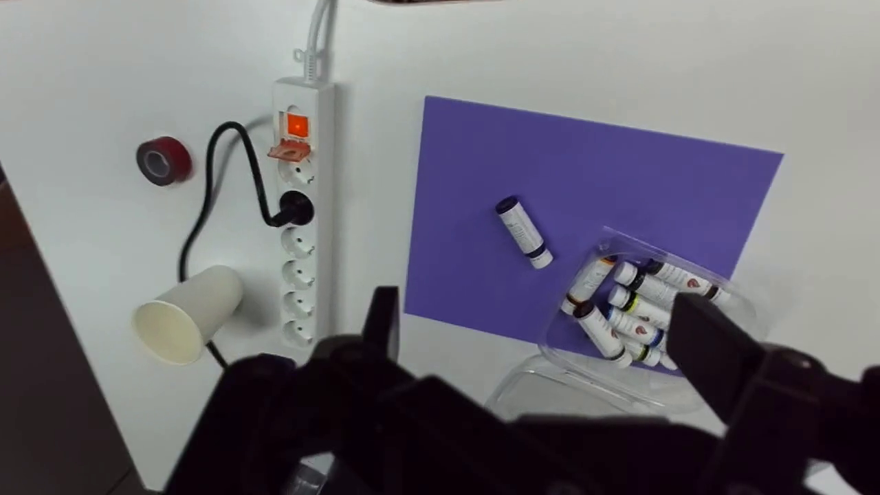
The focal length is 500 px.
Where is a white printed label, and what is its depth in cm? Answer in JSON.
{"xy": [674, 276], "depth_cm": 48.5}
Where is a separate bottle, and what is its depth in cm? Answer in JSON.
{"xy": [594, 324], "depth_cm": 50.2}
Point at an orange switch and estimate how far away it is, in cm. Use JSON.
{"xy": [298, 122], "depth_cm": 49.7}
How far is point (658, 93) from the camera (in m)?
0.442
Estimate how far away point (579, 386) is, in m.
0.602
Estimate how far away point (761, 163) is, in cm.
44.8
